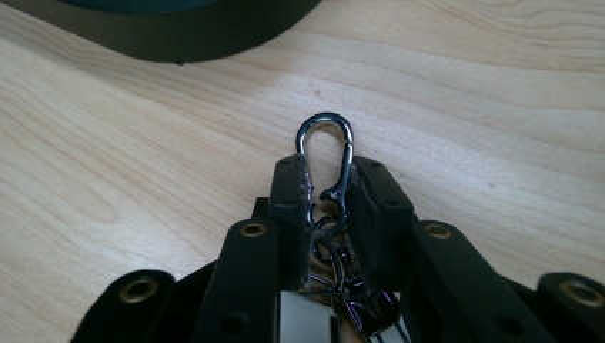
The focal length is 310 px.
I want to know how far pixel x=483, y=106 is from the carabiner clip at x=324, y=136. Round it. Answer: 6 centimetres
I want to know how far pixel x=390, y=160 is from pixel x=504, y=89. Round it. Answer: 5 centimetres
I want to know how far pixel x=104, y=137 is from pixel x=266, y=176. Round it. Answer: 7 centimetres
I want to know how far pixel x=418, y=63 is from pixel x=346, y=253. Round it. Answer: 8 centimetres
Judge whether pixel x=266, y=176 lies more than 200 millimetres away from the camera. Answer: nope
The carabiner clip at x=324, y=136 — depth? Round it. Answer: 12 centimetres
